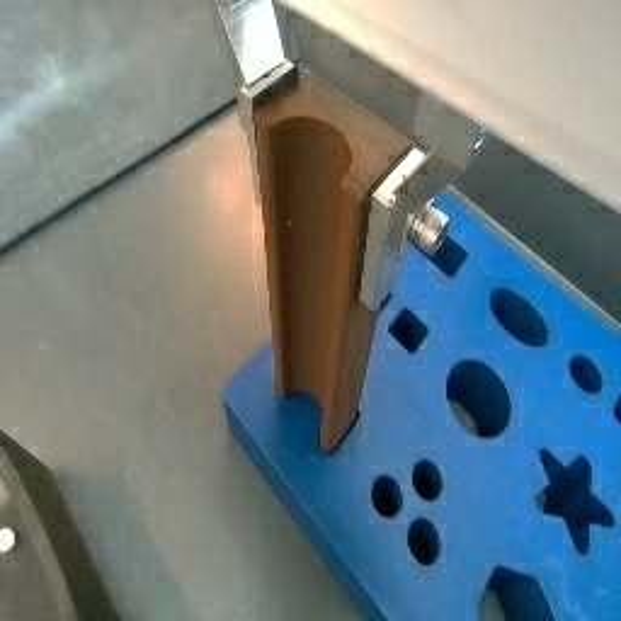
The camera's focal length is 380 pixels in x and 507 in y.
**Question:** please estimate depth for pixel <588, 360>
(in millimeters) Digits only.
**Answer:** 265

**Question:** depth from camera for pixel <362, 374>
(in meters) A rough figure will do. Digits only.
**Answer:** 0.19

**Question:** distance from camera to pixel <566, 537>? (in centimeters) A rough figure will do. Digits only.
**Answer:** 21

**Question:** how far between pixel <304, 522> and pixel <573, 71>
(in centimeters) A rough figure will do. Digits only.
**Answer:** 22

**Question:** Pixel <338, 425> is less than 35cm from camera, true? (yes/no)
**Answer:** yes

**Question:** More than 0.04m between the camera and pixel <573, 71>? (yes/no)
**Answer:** yes

